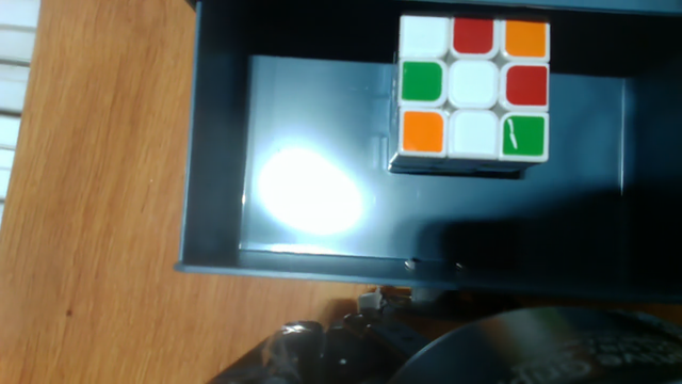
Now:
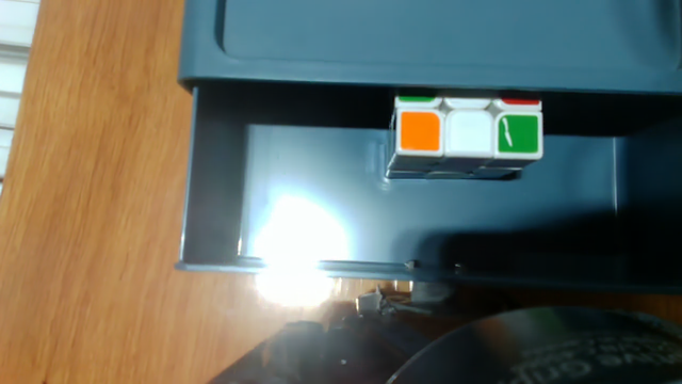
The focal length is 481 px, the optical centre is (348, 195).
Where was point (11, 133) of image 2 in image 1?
[27, 68]
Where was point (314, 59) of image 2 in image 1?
out of view
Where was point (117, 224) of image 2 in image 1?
[137, 158]
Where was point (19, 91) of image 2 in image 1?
[34, 25]
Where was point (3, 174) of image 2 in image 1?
[20, 110]
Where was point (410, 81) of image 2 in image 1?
out of view
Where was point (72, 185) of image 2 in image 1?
[91, 119]
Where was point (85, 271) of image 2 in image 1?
[107, 205]
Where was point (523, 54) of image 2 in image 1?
out of view
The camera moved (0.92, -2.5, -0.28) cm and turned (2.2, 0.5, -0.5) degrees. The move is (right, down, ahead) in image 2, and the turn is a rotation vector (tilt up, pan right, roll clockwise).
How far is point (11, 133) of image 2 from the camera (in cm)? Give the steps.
Match in image 1: (27, 68)
Lens distortion: small
With the camera's turn undone = (27, 68) rotated by (-2.2, -0.5, 0.5) degrees = (25, 84)
Parallax in y = 84 - 133 = -49 px
Pixels from centre = 84 - 195 = -111 px
Depth = (focal length · move down - pixels from centre · move ahead) / parallax = (481 · (-2.5) - (-111) · (-0.28)) / (-49) = (-1202.5 - 31.08) / (-49) = -1233.58 / (-49) = 25.2 cm
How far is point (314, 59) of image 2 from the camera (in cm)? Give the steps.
Match in image 1: out of view, so can't triangulate
Estimated depth ≈ 17.7 cm
